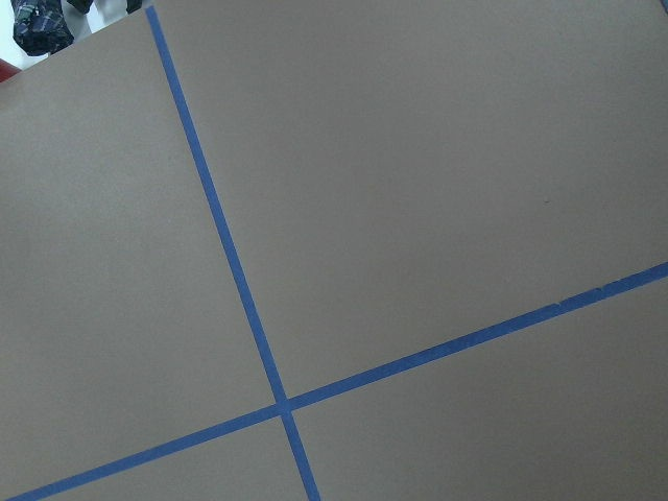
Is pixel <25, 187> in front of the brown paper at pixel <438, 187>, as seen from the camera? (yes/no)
no
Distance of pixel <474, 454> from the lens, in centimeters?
37.7 centimeters
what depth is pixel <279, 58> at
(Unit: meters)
0.439 meters
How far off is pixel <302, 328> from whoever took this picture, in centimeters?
41.2 centimeters
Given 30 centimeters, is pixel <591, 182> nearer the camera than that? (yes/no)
no
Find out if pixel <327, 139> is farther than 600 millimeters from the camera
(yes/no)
no
